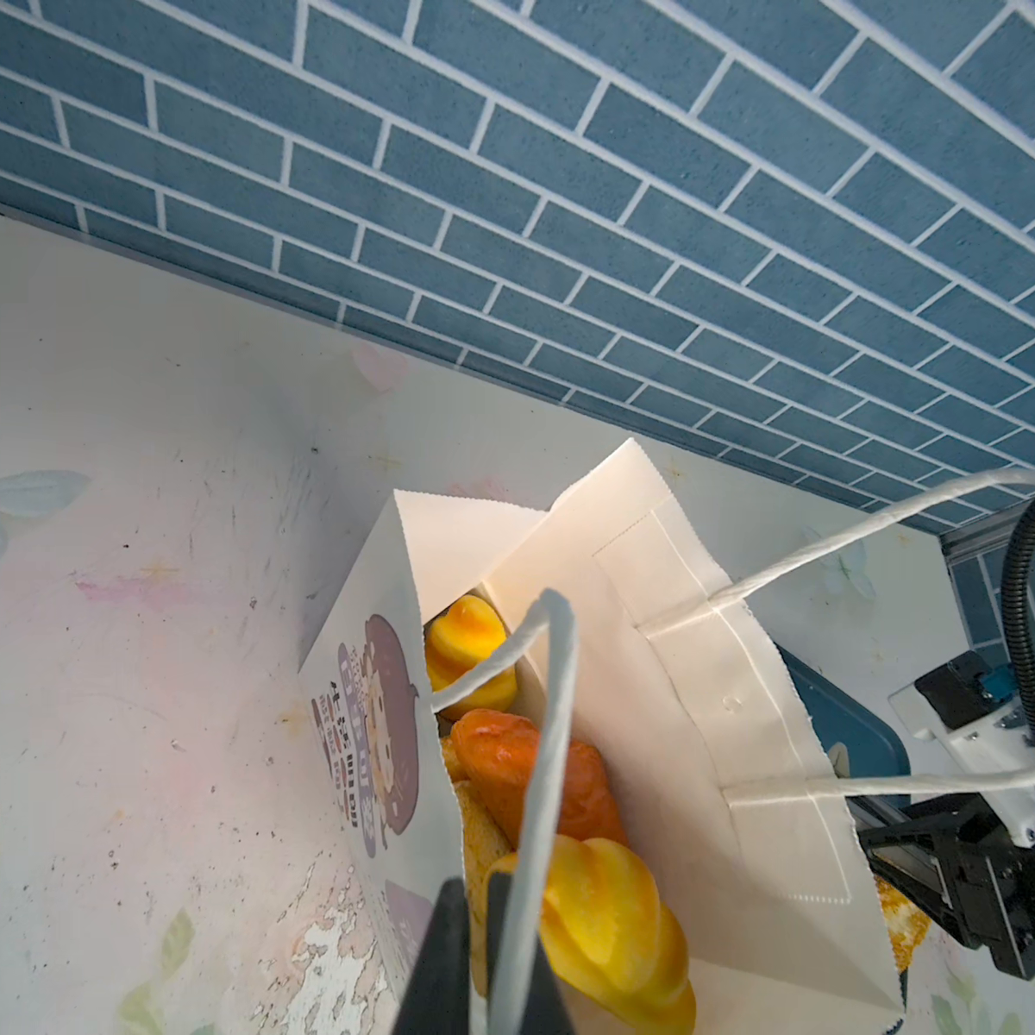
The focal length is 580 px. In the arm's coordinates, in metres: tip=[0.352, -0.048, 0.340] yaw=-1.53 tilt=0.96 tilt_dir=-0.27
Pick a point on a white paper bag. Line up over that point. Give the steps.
White paper bag: at (690, 713)
Where the gripper would land: (263, 866)
Error right in the image: about 0.142 m
Error up in the image: about 0.055 m
Image right, in the arm's axes = (cos(yaw), sin(yaw)) = (cos(-1.53), sin(-1.53)) = (0.041, -0.999)
Image up, in the arm's axes = (-sin(yaw), cos(yaw)) = (0.999, 0.041)
Move = error right * image right + error up * image up = 0.142 * (0.041, -0.999) + 0.055 * (0.999, 0.041) = (0.061, -0.140) m
Goal = tip + move = (0.352, -0.048) + (0.061, -0.140) = (0.413, -0.188) m
Length of the move = sqrt(0.061^2 + (-0.140)^2) = 0.153 m
Lined up already (within 0.02 m)? 0.153 >= 0.02, so no
